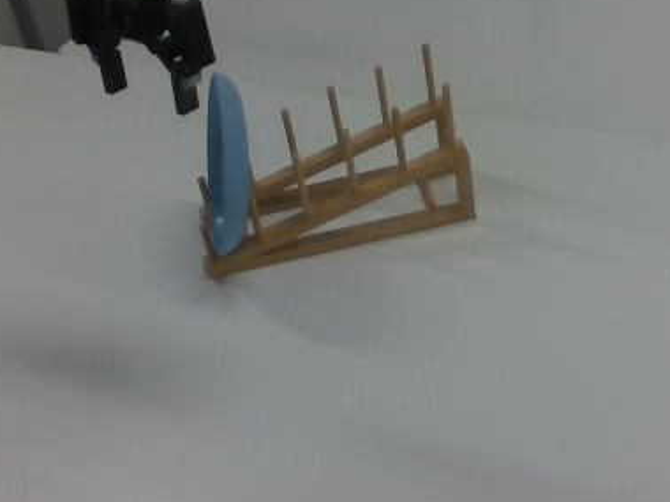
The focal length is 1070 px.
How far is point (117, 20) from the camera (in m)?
0.913
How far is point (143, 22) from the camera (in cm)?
89.1
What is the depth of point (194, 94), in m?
0.914
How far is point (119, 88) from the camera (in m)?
0.975
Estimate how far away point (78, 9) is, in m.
0.938
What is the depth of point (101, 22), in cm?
91.8
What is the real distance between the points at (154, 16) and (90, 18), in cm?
9.9
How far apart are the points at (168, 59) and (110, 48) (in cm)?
9.4
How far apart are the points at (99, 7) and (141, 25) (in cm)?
5.7
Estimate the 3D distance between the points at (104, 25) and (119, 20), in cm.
1.5
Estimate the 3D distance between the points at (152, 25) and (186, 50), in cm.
4.1
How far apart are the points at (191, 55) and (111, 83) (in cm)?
12.7
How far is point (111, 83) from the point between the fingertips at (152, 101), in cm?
4.6
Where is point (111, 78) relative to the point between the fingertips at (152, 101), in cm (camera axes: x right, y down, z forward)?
-4.0, -2.1, 1.4
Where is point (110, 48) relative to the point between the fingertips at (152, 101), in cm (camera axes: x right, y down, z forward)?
-3.9, -4.8, 0.6
